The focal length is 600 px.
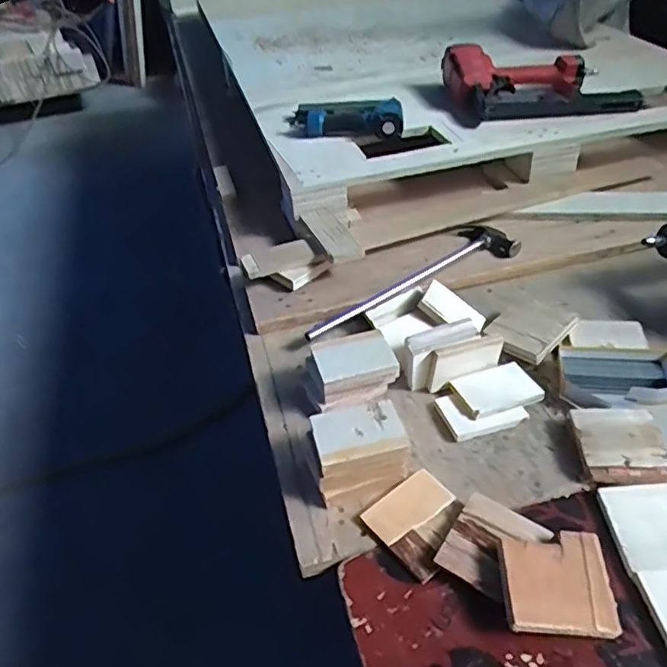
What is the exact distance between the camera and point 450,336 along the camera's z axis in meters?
0.703

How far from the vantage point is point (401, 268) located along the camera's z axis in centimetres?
88.2

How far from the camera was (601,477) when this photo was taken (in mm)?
601

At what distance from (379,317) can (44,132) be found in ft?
6.086

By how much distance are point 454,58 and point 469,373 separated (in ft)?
2.242

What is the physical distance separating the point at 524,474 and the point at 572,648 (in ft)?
0.568

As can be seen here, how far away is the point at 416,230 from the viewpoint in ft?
3.099

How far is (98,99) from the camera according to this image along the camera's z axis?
2486mm

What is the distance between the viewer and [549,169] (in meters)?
1.011

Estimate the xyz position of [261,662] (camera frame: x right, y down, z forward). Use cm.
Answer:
(-14.3, 65.3, 118.7)

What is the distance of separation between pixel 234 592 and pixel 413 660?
2.831 feet

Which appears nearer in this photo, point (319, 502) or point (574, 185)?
point (319, 502)

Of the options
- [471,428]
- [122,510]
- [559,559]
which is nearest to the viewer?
[559,559]

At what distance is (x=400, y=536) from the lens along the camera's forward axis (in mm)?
573

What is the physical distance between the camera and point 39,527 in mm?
1285

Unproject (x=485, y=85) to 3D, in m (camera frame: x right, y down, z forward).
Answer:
(0.270, -0.441, 1.063)

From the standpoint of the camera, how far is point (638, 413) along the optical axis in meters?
0.648

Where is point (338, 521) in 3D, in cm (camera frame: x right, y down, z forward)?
(0.5, 18.9, 59.8)

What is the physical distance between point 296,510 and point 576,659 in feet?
0.923

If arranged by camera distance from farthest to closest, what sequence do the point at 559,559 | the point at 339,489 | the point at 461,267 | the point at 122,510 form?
the point at 122,510
the point at 461,267
the point at 339,489
the point at 559,559

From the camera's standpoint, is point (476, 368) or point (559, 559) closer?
point (559, 559)

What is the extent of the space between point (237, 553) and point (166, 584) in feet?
0.534

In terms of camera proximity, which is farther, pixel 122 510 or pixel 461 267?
pixel 122 510
